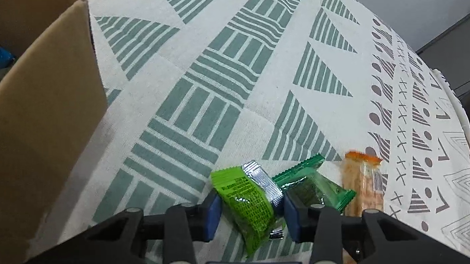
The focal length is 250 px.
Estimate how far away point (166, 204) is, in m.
0.140
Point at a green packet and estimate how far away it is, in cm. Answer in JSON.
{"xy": [251, 207], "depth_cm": 13.1}
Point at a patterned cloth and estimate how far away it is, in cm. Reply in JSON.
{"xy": [232, 55], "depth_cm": 20.7}
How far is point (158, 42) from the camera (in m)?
0.181
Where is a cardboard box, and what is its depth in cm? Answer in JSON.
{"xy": [48, 105], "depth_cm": 6.5}
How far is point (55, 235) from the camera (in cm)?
10.1
